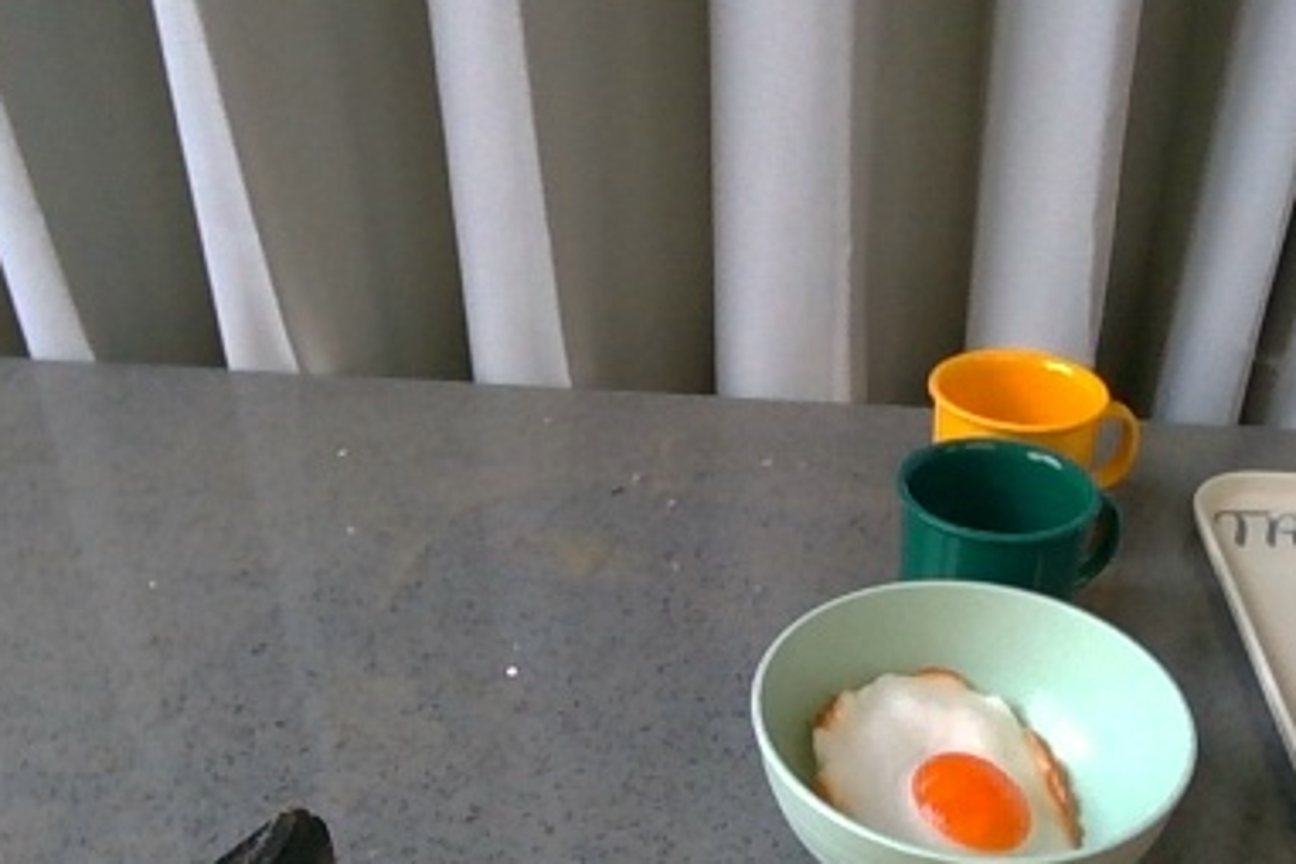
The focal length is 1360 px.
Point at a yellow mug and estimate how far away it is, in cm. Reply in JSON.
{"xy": [1039, 399], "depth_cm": 60.9}
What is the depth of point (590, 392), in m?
0.724
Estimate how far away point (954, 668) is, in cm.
46.8
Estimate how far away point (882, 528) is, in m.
0.603
